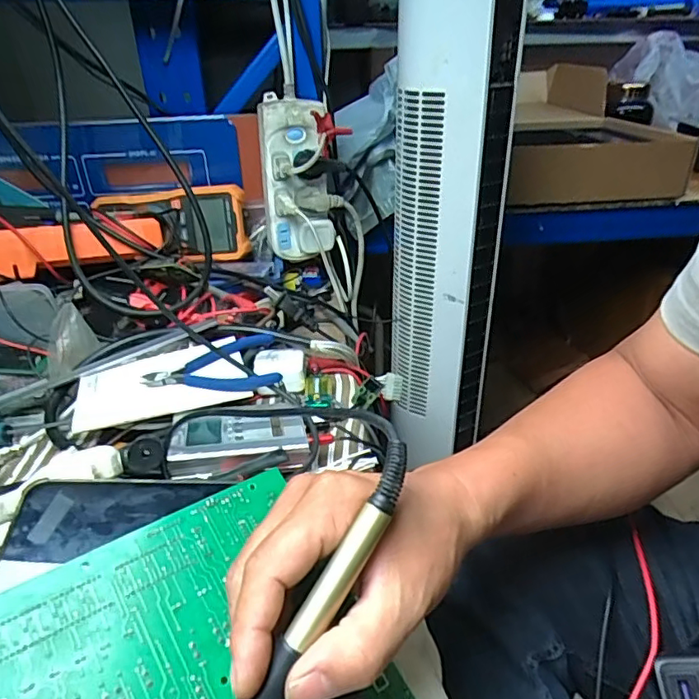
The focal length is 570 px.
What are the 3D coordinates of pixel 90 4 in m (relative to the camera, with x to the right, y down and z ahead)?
(-0.247, -0.329, 0.542)

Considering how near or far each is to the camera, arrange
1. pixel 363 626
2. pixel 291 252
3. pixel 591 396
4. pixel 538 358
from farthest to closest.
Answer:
pixel 538 358 → pixel 291 252 → pixel 591 396 → pixel 363 626

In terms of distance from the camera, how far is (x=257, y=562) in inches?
9.10

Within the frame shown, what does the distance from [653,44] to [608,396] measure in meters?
1.12

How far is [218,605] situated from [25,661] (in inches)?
3.41

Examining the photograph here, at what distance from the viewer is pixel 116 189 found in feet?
2.14

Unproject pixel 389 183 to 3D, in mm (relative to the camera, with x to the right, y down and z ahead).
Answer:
(57, -235, 804)

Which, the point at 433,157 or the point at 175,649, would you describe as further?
the point at 433,157

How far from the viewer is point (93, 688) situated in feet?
0.84

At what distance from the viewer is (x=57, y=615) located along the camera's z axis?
0.27 m

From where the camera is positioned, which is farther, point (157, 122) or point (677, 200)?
point (677, 200)

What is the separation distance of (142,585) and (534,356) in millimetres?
1346

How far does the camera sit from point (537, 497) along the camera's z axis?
1.076 feet

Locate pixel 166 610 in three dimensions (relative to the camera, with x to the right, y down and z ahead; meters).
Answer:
(-0.091, 0.130, 0.283)

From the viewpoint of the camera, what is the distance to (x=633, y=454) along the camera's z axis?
1.168 feet

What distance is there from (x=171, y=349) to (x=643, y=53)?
1.18 metres

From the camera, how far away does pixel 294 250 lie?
2.319 feet

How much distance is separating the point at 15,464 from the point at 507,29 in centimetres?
62.5

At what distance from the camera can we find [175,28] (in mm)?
624

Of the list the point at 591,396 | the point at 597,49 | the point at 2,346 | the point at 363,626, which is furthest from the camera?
the point at 597,49

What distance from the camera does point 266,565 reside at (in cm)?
22.9

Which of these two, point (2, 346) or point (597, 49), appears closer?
point (2, 346)

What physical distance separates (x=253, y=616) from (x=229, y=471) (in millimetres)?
203
